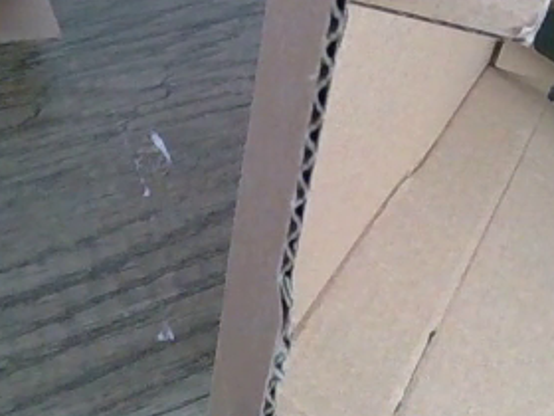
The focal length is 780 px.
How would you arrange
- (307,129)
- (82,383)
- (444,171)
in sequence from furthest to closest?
(444,171), (82,383), (307,129)

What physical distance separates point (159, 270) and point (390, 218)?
0.246 feet

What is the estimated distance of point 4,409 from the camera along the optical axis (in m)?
0.219

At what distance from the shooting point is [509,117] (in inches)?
11.31

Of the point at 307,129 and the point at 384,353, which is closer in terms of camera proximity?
the point at 307,129

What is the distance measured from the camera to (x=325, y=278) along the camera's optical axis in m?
0.200

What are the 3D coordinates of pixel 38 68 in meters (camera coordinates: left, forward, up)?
(0.081, 0.258, 0.047)

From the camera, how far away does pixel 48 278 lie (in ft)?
0.772

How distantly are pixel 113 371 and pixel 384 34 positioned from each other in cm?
12.6

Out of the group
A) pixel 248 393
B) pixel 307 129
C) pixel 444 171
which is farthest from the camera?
pixel 444 171

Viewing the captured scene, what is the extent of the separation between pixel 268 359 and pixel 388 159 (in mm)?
139

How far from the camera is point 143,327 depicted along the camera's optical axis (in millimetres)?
239

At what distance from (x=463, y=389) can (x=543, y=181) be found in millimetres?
101

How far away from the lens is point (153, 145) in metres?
0.262

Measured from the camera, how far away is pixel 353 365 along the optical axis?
7.43 inches

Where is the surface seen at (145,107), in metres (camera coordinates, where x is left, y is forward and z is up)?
(0.046, 0.266, 0.035)

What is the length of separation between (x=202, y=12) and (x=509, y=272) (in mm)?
143

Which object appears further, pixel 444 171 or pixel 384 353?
pixel 444 171

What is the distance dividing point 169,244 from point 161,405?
0.166 feet

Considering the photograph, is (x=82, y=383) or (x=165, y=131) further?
(x=165, y=131)

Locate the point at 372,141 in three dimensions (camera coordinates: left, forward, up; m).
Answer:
(-0.025, 0.204, 0.017)

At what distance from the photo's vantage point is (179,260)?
0.822 ft

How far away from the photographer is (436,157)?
25.7 cm
